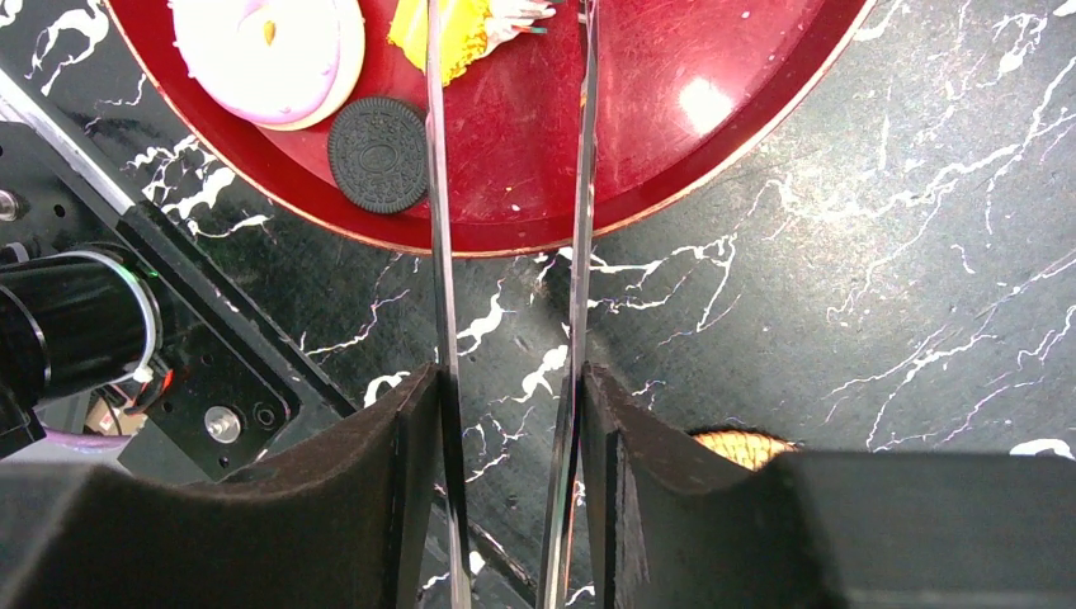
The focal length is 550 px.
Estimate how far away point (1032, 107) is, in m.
0.186
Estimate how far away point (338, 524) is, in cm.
6.5
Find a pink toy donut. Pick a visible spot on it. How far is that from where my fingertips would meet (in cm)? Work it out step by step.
Where the fingertips would meet: at (509, 375), depth ≈ 14.9 cm
Pink toy donut: at (270, 51), depth ≈ 19.8 cm
Forward = object depth − fingertip depth = 19.8 − 14.9 = 4.9 cm
Right of the fingertips ≈ -8.9 cm
Down from the fingertips ≈ -11.1 cm
Distance = √(forward² + right² + down²) = √(4.9² + (-8.9)² + (-11.1)²) = 15.0 cm
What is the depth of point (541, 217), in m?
0.222
